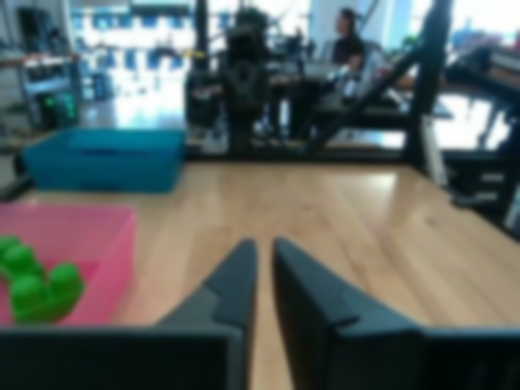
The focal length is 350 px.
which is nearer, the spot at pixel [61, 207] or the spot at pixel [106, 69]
the spot at pixel [61, 207]
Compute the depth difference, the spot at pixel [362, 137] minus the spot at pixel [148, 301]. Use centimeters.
62.0 cm
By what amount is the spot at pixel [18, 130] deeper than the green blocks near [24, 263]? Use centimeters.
347.0 cm
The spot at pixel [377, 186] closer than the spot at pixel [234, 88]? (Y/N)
N
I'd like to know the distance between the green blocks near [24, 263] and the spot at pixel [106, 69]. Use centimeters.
470.5 cm
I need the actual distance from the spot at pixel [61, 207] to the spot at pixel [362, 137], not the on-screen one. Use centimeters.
78.0 cm
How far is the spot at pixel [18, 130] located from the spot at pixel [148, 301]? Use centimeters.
446.2 cm
